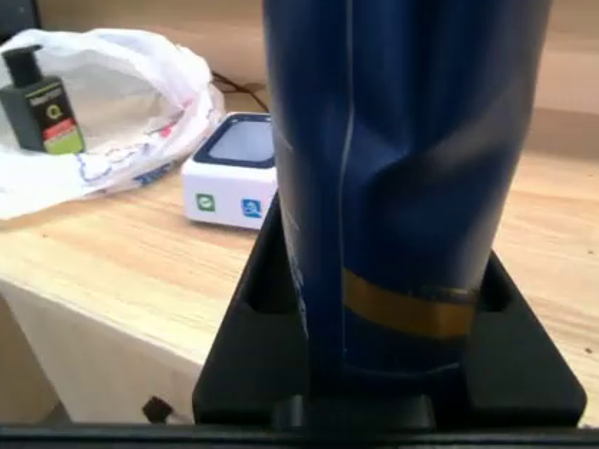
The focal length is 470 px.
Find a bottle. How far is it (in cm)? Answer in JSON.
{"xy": [35, 98], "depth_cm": 53.3}
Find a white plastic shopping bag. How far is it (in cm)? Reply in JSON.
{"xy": [146, 99], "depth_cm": 67.5}
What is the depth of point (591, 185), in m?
0.437
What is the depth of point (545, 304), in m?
0.327
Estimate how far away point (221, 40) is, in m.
0.796
